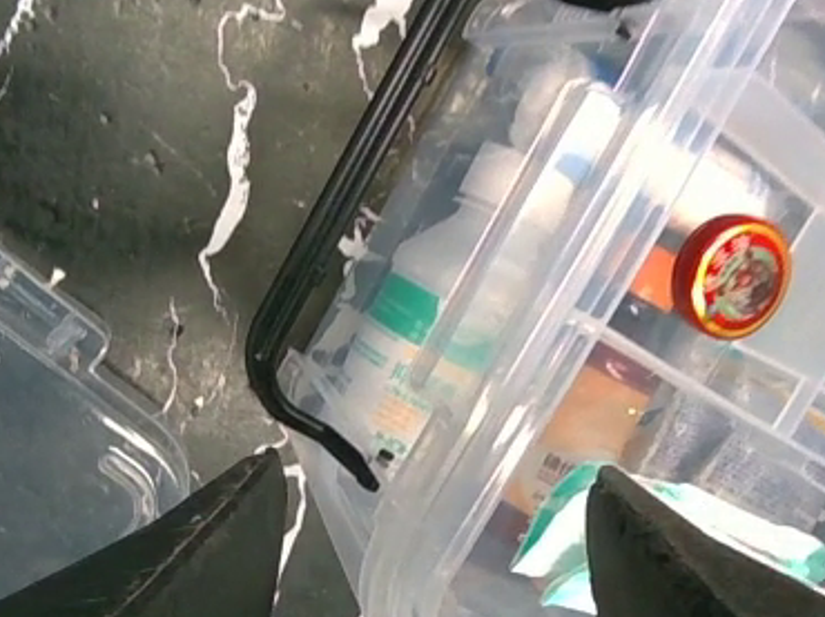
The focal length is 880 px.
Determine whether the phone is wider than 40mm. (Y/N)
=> I can't tell, because I don't see any phone.
